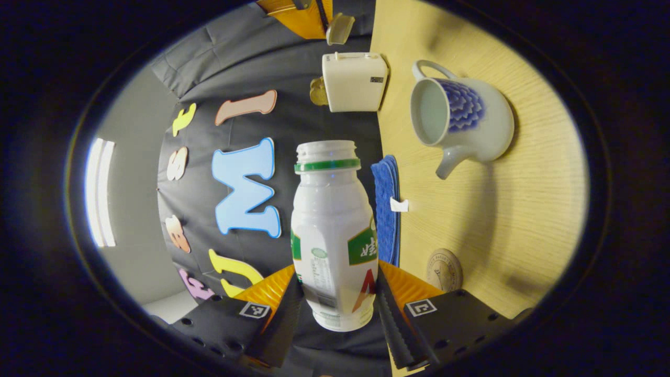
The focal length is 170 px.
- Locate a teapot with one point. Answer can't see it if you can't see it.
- (460, 123)
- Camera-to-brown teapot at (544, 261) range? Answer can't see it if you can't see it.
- can't see it
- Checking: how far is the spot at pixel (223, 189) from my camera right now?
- 56 centimeters
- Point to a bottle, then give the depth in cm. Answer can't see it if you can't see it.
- (332, 235), 9 centimeters
